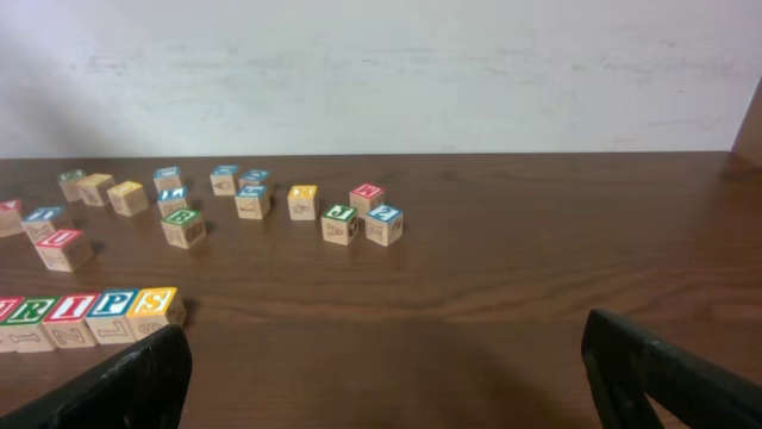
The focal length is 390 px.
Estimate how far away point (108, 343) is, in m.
0.301
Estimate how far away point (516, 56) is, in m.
0.550
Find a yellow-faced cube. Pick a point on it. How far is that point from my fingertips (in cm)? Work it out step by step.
Where the fingertips would meet: at (376, 354), depth ≈ 9.5 cm
Yellow-faced cube: at (303, 196), depth ≈ 44.3 cm
Forward = object depth − fingertip depth = 44.3 − 9.5 = 34.8 cm
Right of the fingertips ≈ -8.4 cm
Down from the fingertips ≈ -5.4 cm
Straight-line distance = √(forward² + right² + down²) = √(34.8² + (-8.4)² + (-5.4)²) = 36.2 cm
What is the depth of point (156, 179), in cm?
49.1
